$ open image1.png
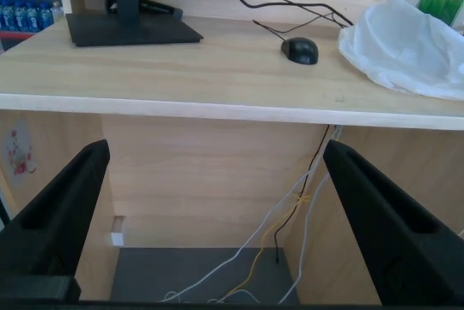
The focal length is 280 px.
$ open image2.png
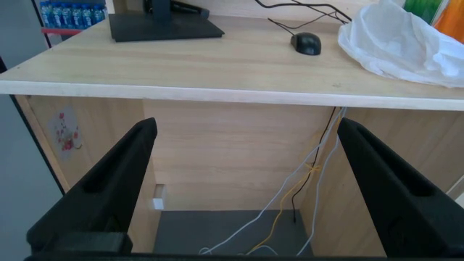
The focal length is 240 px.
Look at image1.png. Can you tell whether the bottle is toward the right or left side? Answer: Left
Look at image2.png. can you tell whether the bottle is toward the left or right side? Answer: Left
